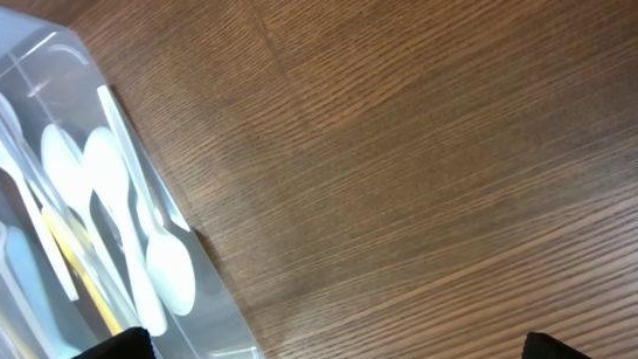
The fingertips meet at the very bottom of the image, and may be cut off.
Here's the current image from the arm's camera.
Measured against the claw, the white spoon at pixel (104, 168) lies left.
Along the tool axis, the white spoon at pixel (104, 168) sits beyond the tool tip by 18.7 cm.
